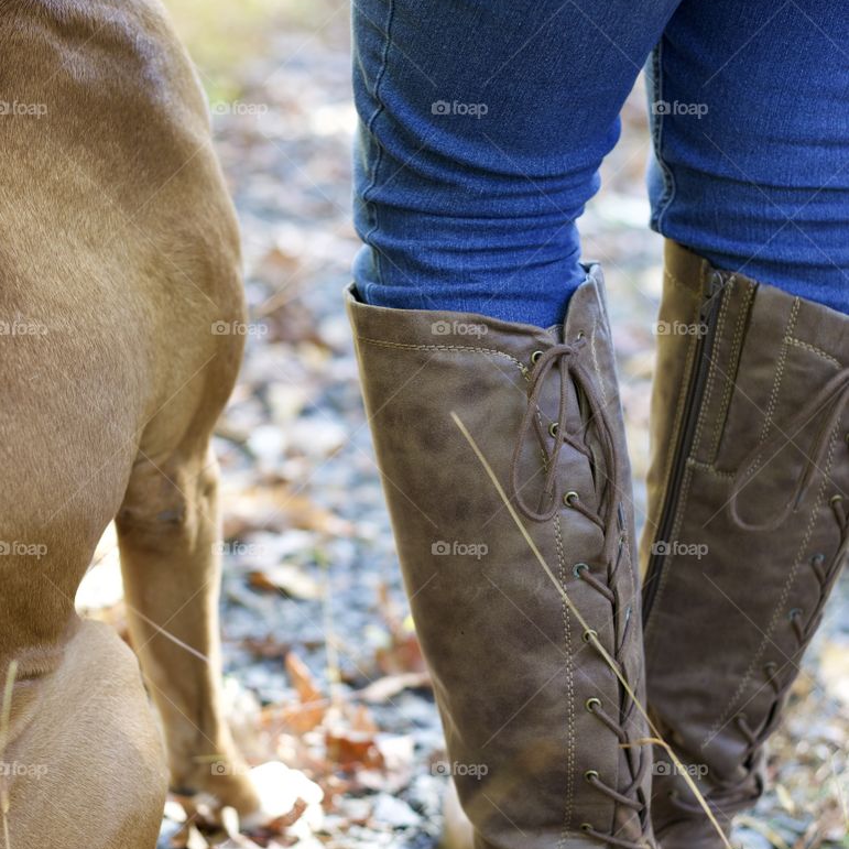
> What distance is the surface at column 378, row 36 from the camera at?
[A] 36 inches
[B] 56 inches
[A]
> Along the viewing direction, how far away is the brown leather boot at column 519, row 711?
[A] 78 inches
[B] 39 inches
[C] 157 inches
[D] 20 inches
[B]
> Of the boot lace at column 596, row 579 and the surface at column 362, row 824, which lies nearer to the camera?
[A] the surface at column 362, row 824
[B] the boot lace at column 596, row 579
[B]
